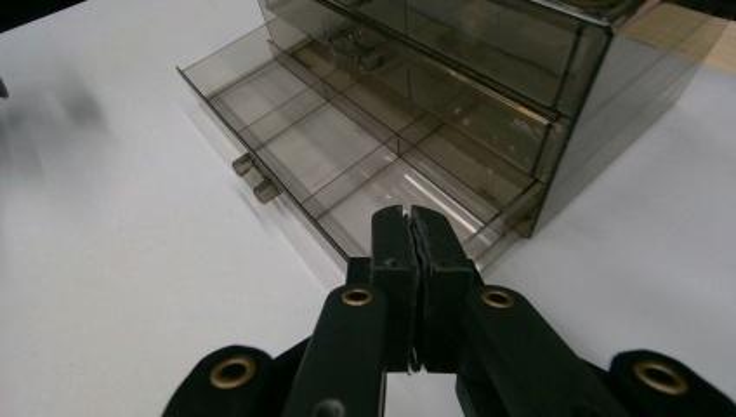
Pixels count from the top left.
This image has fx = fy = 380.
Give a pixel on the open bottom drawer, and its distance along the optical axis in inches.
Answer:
(287, 131), 9.6 inches
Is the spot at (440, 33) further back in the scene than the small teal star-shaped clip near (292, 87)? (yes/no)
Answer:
This image doesn't seem to have a small teal star-shaped clip in it.
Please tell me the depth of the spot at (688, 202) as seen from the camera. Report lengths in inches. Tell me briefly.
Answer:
About 7.0 inches.
